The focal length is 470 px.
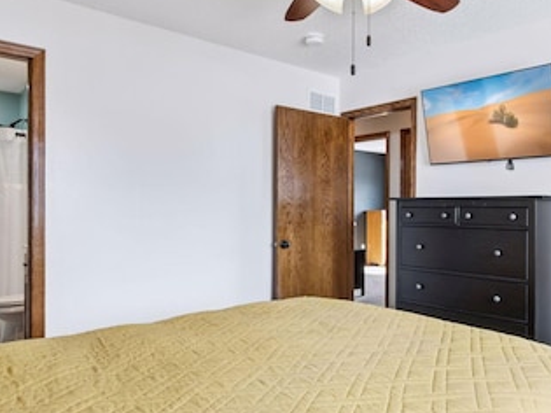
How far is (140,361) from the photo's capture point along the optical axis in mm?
1452

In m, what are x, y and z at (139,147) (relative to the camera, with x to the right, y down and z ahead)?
(-0.89, -0.40, 3.41)

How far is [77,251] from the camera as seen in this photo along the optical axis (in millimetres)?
3199

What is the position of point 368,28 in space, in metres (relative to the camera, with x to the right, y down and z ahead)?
(0.65, -1.22, 3.12)

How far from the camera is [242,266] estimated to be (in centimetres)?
382

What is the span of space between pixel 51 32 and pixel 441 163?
2738 millimetres

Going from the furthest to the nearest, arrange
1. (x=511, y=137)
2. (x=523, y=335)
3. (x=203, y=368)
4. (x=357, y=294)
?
(x=357, y=294) → (x=511, y=137) → (x=523, y=335) → (x=203, y=368)

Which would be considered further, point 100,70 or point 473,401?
point 100,70

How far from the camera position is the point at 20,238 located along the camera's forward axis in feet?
16.1

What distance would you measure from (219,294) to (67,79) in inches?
70.0

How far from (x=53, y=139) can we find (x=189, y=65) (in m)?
1.06

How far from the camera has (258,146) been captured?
12.8 feet

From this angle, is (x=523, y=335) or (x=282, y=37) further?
(x=282, y=37)

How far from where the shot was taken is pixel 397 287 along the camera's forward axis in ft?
10.5

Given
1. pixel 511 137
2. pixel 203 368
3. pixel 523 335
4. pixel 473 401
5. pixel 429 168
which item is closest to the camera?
pixel 473 401

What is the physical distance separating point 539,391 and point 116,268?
9.25ft

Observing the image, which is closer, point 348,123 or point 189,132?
point 189,132

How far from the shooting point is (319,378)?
3.95ft

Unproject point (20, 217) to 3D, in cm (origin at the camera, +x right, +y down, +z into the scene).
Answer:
(-232, 11, 491)

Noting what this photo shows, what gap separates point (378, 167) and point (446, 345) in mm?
7178

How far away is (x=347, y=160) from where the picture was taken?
4.28 meters

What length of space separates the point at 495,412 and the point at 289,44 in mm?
3140

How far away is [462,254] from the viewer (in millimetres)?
2801
